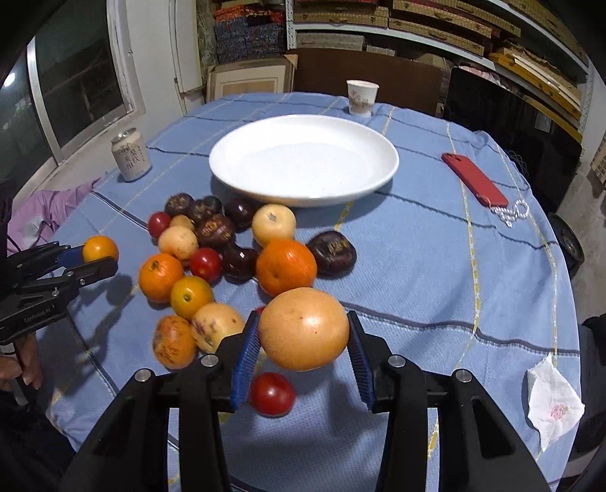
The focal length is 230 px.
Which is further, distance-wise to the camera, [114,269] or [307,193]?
[307,193]

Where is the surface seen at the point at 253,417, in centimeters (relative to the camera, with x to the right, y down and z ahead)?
(-3.6, 11.1, 13.2)

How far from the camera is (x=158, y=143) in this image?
408mm

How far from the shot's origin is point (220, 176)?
0.777ft

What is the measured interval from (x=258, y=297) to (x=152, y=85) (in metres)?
1.551

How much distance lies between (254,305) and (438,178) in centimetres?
32.4

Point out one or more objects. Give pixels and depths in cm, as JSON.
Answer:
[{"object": "pale orange fruit", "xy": [303, 329], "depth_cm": 10.1}]

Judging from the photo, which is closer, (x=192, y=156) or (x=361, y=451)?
(x=361, y=451)

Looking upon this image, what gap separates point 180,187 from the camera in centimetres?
29.7

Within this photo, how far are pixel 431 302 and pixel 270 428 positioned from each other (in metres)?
0.166

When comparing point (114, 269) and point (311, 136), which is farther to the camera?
point (311, 136)

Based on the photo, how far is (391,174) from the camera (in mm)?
239

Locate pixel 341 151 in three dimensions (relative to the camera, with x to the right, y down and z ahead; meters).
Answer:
(0.057, -0.164, 0.330)

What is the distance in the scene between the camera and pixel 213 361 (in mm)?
75

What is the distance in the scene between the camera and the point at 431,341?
0.155 m

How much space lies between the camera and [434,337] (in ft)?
0.515

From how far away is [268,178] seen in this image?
28.5 cm

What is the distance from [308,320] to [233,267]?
11.0 centimetres
